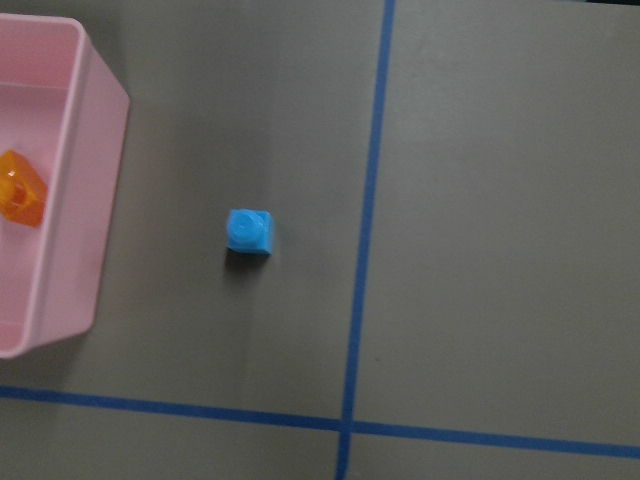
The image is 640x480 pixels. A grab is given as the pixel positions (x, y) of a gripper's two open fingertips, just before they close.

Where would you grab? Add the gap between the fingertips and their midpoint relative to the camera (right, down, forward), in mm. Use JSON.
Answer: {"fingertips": [[226, 259], [275, 203]], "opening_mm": 62, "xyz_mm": [-58, -6, 384]}

